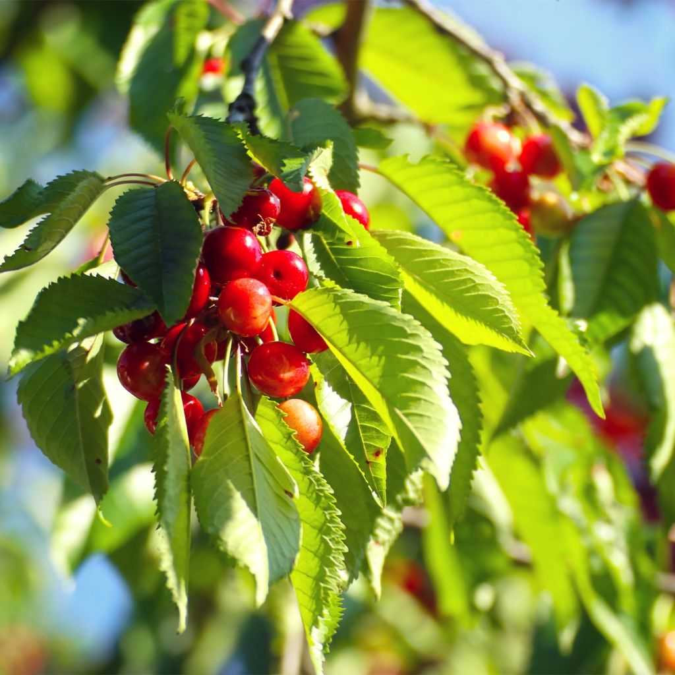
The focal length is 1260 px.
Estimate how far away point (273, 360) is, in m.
0.40
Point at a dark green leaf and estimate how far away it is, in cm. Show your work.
Position in the image: (71, 412)
Edges: (58, 352), (97, 501)
Size in pixels = sqrt((97 - 58)^2 + (501 - 352)^2) = 154 px
Real size: about 5.3 cm
Distance = focal length * real size / size in pixels = 1260 * 5.3 / 154 = 43.4 cm
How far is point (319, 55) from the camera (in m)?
0.60
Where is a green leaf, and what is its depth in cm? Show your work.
Position in the image: (492, 248)
Edges: (403, 157), (601, 414)
Size in pixels = sqrt((601 - 403)^2 + (414 - 157)^2) = 324 px
Real size: about 12.2 cm
Distance = focal length * real size / size in pixels = 1260 * 12.2 / 324 = 47.4 cm
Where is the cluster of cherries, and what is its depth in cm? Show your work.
Position in the image: (238, 314)
Edges: (153, 433), (313, 186)
Size in pixels = sqrt((313 - 153)^2 + (433 - 186)^2) = 294 px
Real size: about 9.6 cm
Distance = focal length * real size / size in pixels = 1260 * 9.6 / 294 = 41.1 cm
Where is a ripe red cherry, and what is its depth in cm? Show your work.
Position in the image: (278, 369)
Edges: (248, 360), (308, 378)
Size in pixels = sqrt((308 - 248)^2 + (378 - 360)^2) = 63 px
Real size: about 2.0 cm
Distance = focal length * real size / size in pixels = 1260 * 2.0 / 63 = 40.0 cm
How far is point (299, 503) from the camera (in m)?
0.39
